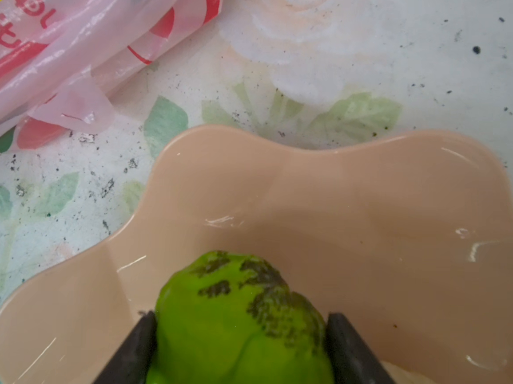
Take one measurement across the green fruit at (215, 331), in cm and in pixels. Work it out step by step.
Actual size ≈ 4.7 cm
Endpoints: (156, 331), (324, 331)
Size in the image = 324 − 156 = 168 px
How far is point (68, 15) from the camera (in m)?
0.13
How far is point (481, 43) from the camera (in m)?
0.18
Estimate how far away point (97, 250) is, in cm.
12.8
